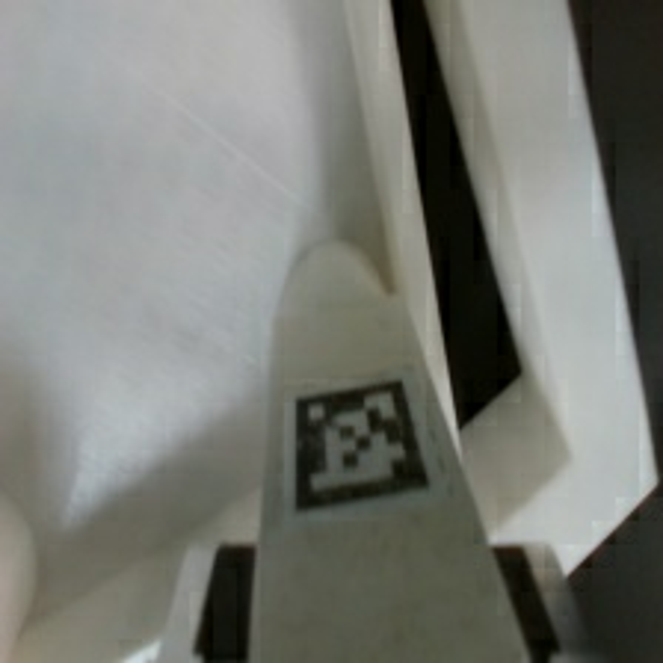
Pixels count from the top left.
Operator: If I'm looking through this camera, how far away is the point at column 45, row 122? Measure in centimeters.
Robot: Its depth is about 10.5 cm.
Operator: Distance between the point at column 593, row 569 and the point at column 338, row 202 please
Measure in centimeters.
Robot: 12.3 cm or so.
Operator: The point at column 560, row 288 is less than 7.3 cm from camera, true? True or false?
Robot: False.
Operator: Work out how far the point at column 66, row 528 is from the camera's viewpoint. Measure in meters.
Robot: The depth is 0.125 m.
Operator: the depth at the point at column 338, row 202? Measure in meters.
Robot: 0.114 m or so.
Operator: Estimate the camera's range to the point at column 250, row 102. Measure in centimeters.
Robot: Looks like 10.8 cm.
